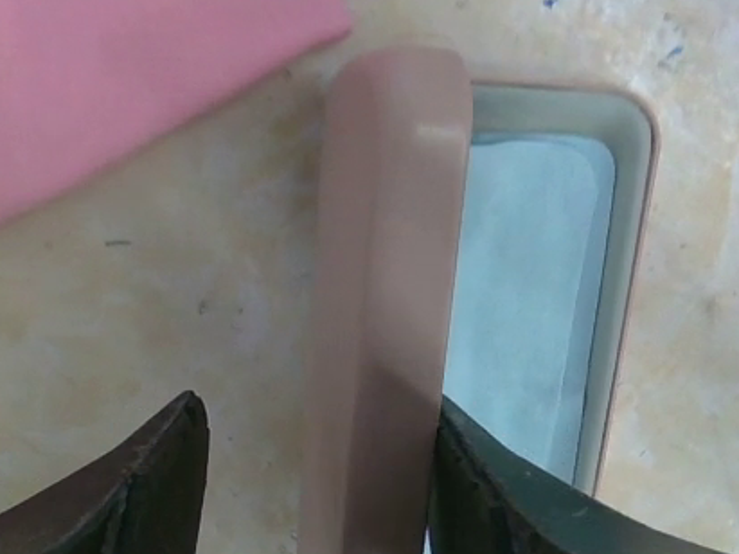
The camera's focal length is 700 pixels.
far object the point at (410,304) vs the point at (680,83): the point at (680,83)
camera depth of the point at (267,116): 191 mm
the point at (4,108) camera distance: 173 mm
